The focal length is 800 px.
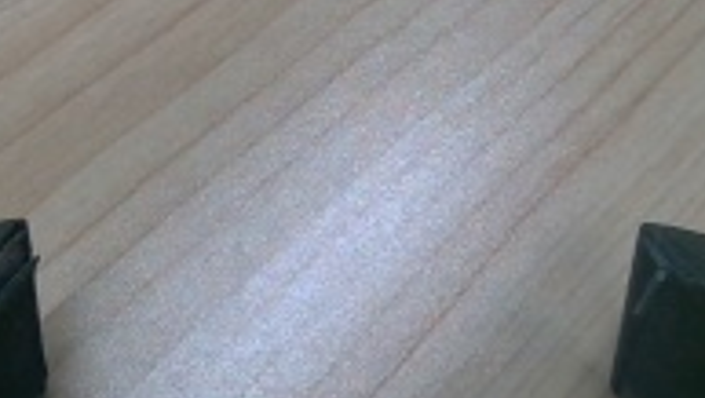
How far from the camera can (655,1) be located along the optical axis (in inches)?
5.68

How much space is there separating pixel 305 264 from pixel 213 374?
0.067 ft

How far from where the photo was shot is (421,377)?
0.346 feet

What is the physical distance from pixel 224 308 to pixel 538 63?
0.216ft

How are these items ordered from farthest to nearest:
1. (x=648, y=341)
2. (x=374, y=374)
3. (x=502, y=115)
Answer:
1. (x=502, y=115)
2. (x=374, y=374)
3. (x=648, y=341)

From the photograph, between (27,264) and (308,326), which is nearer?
(27,264)

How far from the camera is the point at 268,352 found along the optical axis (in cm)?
10.5

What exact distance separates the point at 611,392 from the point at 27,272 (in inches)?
3.00

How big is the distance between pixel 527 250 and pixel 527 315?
0.010 m

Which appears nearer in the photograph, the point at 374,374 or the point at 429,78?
the point at 374,374

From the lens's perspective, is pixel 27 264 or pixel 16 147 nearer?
pixel 27 264

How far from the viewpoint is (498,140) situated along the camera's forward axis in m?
0.126

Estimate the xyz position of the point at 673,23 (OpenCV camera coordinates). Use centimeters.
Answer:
(5.3, -2.9, 14.2)

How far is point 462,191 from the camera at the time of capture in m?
0.121

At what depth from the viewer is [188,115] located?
124mm

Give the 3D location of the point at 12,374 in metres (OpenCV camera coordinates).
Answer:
(-0.037, 0.019, 0.082)

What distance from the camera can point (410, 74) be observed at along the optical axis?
0.131m

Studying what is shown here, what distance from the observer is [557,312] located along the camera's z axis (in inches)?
4.43

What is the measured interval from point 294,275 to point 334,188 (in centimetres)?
1.6

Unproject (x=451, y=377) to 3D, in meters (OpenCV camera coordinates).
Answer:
(0.013, 0.024, 0.106)

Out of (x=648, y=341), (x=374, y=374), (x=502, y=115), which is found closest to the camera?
(x=648, y=341)

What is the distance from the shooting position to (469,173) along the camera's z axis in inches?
4.84
